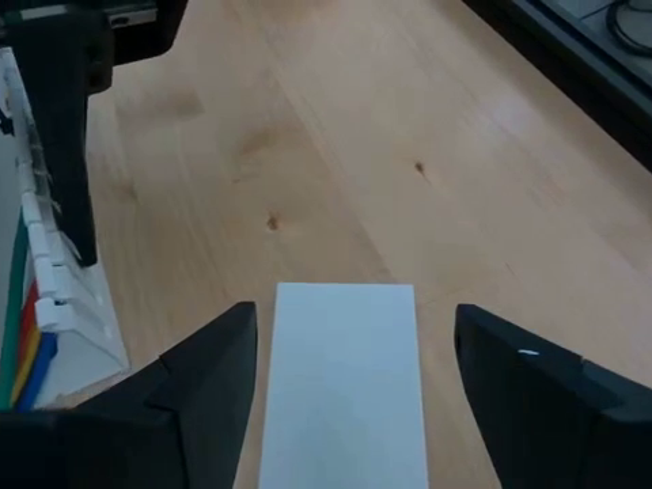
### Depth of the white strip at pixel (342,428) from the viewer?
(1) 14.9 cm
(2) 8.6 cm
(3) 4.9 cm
1

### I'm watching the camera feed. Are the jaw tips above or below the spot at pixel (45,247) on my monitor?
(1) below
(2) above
1

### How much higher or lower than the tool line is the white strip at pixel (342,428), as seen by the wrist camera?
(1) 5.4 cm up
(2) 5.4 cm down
2

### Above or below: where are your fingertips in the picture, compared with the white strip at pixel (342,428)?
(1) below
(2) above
2

